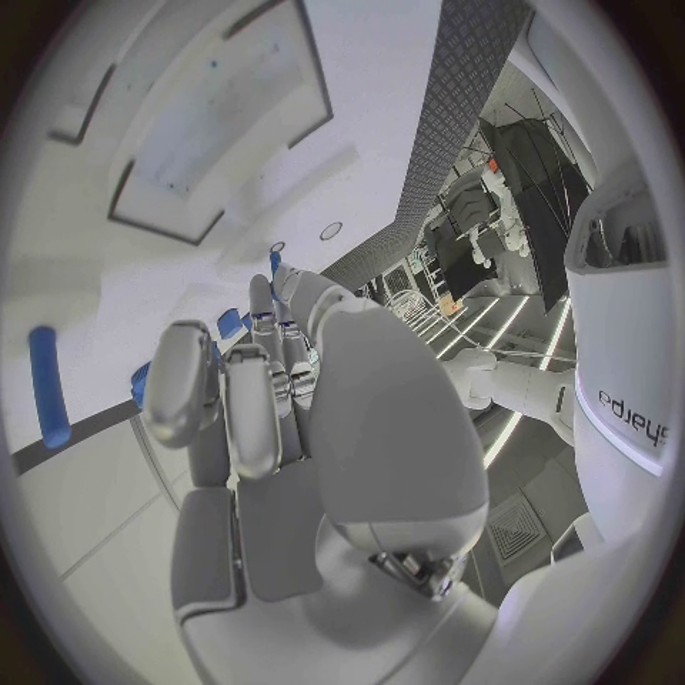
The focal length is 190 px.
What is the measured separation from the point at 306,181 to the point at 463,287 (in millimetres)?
3014

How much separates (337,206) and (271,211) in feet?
0.178

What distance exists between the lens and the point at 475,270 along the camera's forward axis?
2.289 meters

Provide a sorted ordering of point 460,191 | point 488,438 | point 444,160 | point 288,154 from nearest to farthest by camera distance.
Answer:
point 288,154 < point 444,160 < point 460,191 < point 488,438

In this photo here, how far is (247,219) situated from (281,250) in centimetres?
4.8

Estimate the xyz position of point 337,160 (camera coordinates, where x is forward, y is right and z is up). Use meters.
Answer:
(0.089, 0.001, 0.081)

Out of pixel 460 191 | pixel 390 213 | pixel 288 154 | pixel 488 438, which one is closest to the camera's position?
pixel 288 154

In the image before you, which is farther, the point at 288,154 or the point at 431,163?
the point at 431,163

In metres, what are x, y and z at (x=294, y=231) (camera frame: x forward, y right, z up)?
(0.127, -0.029, 0.063)

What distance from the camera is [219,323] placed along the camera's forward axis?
16.7 cm

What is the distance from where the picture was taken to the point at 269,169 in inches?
2.78

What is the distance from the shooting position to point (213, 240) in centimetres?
8.8

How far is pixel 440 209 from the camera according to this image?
1739 millimetres

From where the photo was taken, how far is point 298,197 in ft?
0.324

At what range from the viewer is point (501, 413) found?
6.620 ft

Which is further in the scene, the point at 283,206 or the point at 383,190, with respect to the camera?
the point at 383,190

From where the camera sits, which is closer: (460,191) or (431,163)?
(431,163)

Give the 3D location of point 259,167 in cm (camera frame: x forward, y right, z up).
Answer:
(6.6, -3.3, 6.0)

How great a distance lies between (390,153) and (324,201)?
0.053m

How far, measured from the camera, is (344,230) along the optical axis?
174 millimetres

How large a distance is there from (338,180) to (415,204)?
0.174 metres

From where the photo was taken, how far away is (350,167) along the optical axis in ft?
0.329

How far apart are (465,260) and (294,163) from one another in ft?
9.839
